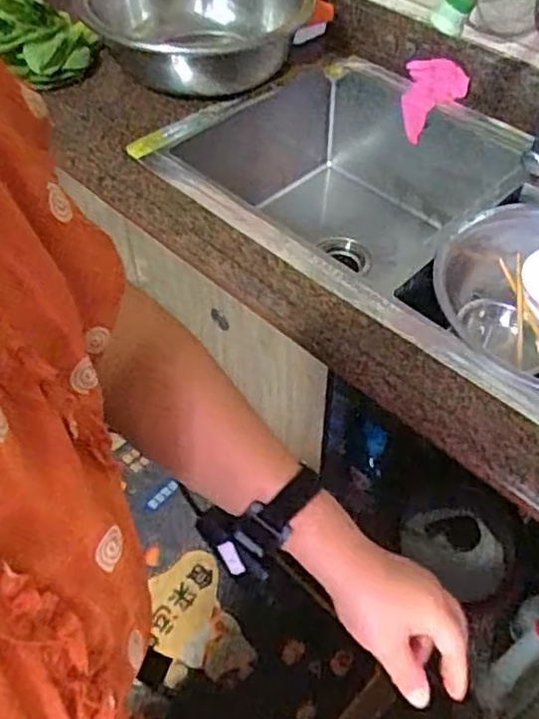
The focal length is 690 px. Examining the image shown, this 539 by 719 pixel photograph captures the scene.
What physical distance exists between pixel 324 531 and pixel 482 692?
2.924 feet

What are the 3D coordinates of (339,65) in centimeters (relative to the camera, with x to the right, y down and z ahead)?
(12.3, -51.6, 116.0)

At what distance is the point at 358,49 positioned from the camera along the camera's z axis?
48.00 inches

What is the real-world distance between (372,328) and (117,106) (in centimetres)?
58.6

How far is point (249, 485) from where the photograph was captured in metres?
0.51

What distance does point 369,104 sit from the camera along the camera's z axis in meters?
1.18

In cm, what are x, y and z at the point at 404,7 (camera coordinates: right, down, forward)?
(23.1, -60.5, 112.0)

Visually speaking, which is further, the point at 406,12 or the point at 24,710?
the point at 406,12

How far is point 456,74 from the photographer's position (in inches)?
42.54

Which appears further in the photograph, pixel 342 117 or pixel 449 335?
pixel 342 117

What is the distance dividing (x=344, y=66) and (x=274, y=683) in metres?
1.12

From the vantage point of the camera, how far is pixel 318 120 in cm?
126.5

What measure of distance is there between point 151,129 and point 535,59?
1.992 feet

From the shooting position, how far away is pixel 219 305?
3.342ft

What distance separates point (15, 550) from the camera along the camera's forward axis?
0.828 feet

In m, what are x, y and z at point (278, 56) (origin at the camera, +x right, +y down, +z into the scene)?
(0.015, -0.468, 1.027)

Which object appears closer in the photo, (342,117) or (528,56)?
(528,56)

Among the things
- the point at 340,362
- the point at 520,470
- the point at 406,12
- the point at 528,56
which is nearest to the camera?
the point at 520,470

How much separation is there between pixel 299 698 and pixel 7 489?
120.6cm

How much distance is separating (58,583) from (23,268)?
12.0 centimetres

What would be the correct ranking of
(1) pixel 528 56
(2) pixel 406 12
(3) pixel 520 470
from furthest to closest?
1. (2) pixel 406 12
2. (1) pixel 528 56
3. (3) pixel 520 470

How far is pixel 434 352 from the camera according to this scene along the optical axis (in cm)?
81.4

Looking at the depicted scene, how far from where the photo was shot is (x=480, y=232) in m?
0.98
